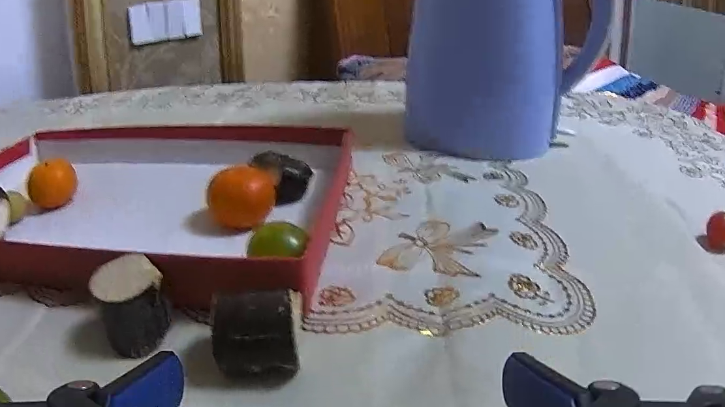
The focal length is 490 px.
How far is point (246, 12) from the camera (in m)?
1.14
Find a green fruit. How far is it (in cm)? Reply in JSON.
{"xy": [278, 237], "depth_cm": 23.4}
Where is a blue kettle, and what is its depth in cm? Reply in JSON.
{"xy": [488, 78], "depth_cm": 38.7}
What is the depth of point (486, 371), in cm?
19.0
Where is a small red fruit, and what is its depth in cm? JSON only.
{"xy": [720, 231], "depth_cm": 26.8}
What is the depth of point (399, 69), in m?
1.16
